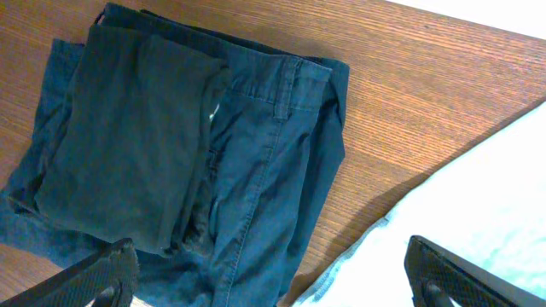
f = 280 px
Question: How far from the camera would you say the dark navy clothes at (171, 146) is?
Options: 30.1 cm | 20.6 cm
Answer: 20.6 cm

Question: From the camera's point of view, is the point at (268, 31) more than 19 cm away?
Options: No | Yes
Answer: Yes

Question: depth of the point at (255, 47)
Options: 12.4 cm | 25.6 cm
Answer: 25.6 cm

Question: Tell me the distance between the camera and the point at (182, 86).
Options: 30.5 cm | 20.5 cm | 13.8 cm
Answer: 20.5 cm

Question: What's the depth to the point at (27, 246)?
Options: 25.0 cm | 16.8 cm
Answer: 25.0 cm

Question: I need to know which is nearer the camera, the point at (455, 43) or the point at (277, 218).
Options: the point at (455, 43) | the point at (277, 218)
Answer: the point at (277, 218)

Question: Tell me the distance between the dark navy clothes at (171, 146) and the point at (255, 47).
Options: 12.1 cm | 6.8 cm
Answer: 12.1 cm

